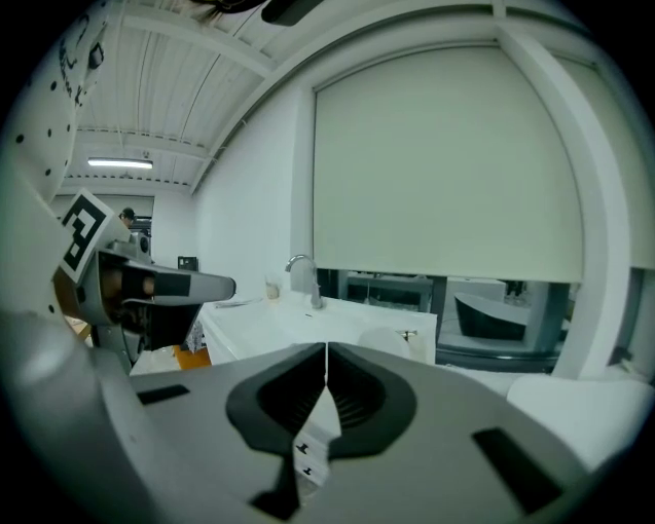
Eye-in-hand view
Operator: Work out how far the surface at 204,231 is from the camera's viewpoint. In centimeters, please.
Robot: 219.4 centimeters.
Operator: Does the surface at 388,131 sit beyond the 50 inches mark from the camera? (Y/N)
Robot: N.
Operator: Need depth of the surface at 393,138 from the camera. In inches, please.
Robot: 26.9 inches.
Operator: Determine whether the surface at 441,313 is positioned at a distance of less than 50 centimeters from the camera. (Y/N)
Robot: N.
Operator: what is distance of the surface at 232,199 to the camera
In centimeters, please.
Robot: 143.2 centimeters.
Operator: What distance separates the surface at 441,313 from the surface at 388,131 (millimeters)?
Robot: 1022 millimeters.
